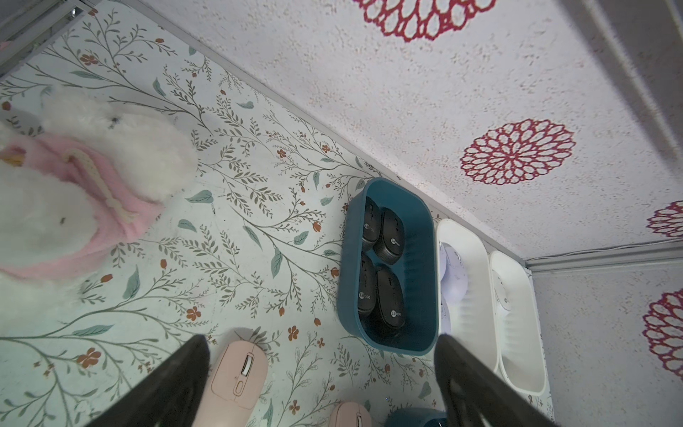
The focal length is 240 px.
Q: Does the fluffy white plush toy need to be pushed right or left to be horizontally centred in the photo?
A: right
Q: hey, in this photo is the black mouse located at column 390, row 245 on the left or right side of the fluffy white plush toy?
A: right
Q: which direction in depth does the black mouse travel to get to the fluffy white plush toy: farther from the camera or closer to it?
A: closer
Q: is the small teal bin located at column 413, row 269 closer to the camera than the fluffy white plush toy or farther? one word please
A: farther
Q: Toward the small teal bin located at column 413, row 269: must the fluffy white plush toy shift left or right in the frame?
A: right
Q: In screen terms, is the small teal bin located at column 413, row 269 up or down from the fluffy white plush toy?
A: down
